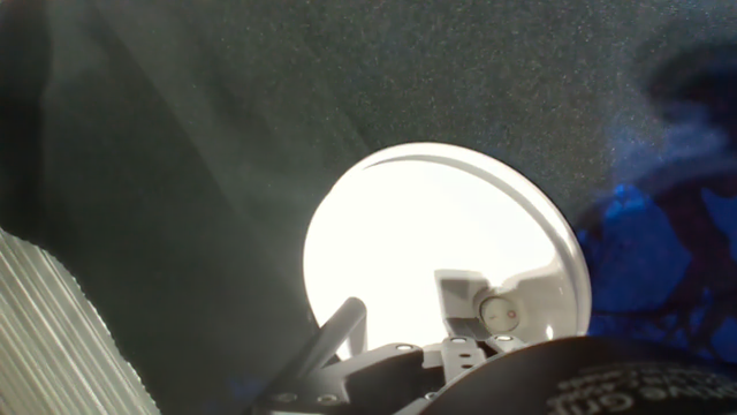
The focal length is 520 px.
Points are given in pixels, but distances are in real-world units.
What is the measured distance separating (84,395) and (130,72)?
0.344m

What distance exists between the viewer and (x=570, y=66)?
0.677 ft

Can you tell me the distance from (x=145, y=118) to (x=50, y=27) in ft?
0.262

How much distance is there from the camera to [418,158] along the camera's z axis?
23.3 centimetres

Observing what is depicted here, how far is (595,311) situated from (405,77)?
0.447 feet

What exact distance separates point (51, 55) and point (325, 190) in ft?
0.673

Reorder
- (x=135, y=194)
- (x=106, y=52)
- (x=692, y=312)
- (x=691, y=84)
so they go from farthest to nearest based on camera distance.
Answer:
(x=135, y=194), (x=106, y=52), (x=692, y=312), (x=691, y=84)

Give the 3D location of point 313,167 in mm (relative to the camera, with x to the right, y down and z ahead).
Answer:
(-34, -23, 281)

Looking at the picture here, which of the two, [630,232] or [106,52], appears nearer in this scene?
[630,232]

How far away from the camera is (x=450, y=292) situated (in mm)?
234

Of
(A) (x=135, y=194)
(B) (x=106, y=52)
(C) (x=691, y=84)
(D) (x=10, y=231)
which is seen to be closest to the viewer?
(C) (x=691, y=84)

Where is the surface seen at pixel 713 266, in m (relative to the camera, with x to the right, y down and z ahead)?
(0.133, 0.023, 0.206)

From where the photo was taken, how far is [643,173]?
0.207 meters

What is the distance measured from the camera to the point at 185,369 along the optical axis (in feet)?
1.322

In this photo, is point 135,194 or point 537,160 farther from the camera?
point 135,194

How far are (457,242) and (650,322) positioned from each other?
0.089 m

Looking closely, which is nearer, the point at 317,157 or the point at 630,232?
the point at 630,232

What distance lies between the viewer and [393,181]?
23.4 centimetres

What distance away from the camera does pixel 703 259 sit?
0.207m

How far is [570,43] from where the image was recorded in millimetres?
203

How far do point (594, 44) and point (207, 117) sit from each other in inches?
8.24

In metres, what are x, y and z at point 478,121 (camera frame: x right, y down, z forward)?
(0.045, -0.039, 0.231)

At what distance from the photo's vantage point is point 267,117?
28.4 cm
